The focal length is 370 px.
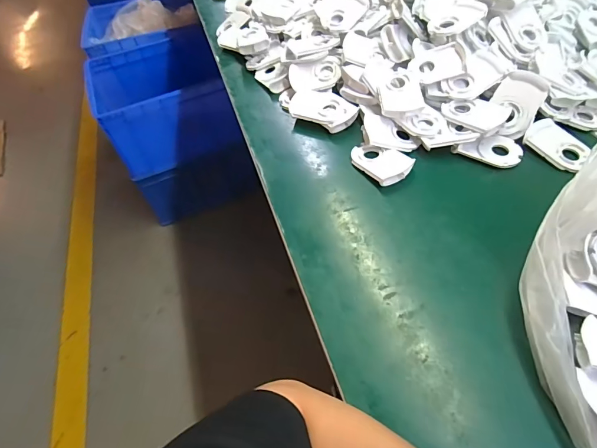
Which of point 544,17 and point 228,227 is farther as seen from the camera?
point 228,227

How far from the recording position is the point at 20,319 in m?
1.488

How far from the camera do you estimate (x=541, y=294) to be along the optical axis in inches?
12.77

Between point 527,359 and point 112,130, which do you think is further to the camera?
point 112,130

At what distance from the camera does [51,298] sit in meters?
1.566

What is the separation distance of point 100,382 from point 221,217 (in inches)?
28.05

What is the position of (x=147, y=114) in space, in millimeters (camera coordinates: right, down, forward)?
(-512, -374, 1237)

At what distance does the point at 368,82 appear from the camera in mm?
525

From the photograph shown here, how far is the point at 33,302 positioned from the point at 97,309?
15.29 inches

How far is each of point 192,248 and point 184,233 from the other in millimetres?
70

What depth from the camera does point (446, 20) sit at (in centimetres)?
54.5

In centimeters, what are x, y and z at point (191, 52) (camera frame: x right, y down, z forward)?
(-46.5, -74.6, 156.3)

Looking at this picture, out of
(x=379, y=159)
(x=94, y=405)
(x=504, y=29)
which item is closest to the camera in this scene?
(x=379, y=159)

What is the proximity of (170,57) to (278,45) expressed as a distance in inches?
40.98

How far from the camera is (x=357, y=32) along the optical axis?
0.577 m

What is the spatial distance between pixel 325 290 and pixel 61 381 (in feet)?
4.101

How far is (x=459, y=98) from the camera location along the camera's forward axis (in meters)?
0.507

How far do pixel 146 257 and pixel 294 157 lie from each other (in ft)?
3.980

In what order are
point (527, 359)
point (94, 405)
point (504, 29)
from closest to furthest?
point (527, 359) → point (504, 29) → point (94, 405)

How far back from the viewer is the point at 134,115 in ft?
4.011

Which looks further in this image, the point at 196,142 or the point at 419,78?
the point at 196,142

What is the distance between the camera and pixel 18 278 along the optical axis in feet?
5.171

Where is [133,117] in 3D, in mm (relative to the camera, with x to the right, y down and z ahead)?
(-555, -358, 1224)
